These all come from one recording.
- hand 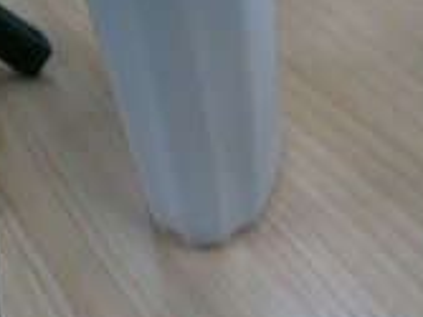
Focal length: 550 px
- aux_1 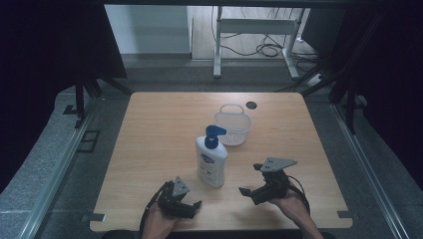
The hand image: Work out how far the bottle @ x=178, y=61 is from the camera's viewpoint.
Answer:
The camera is 14.7 centimetres from the bottle @ x=178, y=61.
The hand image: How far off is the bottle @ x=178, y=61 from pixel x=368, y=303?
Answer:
They're about 10.3 centimetres apart.
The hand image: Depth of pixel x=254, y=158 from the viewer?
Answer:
The camera is 18.2 centimetres from pixel x=254, y=158.
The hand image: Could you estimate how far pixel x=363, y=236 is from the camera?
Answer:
It's 20.0 centimetres away.
